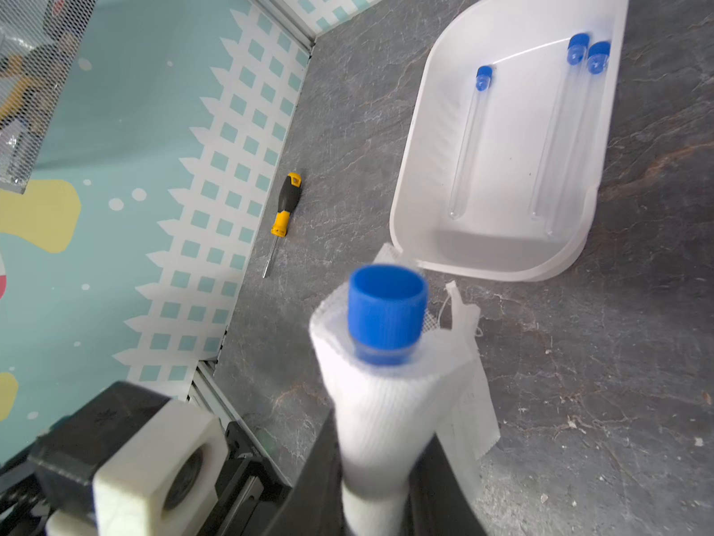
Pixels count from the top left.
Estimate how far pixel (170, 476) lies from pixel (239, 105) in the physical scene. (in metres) Somewhere around 0.700m.
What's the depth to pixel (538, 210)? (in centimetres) That's 25.9cm.
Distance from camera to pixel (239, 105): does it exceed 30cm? yes
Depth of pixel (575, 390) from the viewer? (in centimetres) 21.8cm or so.
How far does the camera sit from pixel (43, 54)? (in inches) Looks like 14.3in.
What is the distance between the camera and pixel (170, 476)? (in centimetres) Pixel (170, 476) sits about 9.8cm away.
